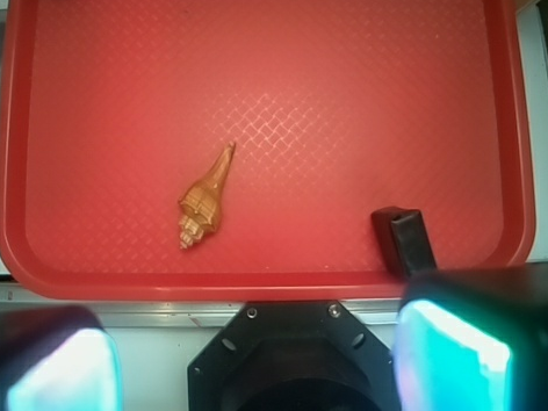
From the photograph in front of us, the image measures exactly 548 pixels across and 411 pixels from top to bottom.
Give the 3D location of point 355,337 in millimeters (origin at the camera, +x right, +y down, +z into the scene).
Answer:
(59, 95, 277)

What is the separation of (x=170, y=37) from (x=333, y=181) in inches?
6.90

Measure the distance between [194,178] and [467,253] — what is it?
0.222m

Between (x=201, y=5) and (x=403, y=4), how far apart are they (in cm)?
16.8

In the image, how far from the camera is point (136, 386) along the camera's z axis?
0.295 meters

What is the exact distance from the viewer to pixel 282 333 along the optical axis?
272mm

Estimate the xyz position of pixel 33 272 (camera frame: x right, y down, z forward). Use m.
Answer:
(-0.182, 0.051, 0.278)

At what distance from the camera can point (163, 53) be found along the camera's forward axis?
0.299 m

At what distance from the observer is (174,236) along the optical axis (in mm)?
293

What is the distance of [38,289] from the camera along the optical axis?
277 millimetres

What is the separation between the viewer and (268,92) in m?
0.301

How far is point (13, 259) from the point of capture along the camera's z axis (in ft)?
0.897

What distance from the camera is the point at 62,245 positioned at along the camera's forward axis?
289 mm

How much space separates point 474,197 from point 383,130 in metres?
0.090

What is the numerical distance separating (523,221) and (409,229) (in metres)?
0.106

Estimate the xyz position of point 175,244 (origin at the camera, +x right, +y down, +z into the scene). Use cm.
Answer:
(-7.5, 3.0, 29.3)

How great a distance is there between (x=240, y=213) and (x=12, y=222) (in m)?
0.176

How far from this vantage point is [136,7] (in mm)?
300
